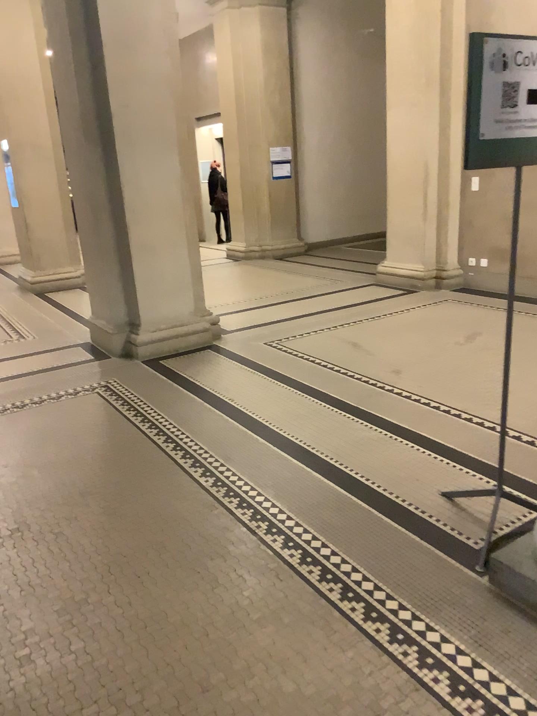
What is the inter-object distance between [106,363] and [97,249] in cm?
97

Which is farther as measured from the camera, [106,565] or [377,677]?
[106,565]

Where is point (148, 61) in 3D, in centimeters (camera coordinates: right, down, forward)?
(-93, -225, 462)

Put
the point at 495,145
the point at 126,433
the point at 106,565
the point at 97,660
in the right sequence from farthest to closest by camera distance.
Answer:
the point at 126,433 > the point at 106,565 > the point at 495,145 > the point at 97,660

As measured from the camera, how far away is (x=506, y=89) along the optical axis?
196cm

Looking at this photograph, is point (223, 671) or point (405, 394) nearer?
point (223, 671)

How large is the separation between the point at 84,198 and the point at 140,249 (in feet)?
2.06

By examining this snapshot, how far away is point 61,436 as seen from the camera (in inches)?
141

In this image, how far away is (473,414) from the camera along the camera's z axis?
136 inches

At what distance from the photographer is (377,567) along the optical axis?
2.23 metres

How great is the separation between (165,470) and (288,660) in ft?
4.72

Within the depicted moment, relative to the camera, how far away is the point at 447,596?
81.3 inches

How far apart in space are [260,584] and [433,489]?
98cm

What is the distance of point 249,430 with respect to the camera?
3.50 metres

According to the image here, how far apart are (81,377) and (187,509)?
7.37ft

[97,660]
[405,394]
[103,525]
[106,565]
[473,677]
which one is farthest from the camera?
[405,394]

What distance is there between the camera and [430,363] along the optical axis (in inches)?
171

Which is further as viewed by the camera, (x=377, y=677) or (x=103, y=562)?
(x=103, y=562)

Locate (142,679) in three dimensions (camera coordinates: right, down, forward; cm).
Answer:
(-38, 100, 180)

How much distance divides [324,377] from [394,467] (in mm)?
1392

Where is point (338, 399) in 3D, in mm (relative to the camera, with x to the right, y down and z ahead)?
(462, 324, 3859)

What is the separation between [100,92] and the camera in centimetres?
468

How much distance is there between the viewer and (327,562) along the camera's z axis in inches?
89.8
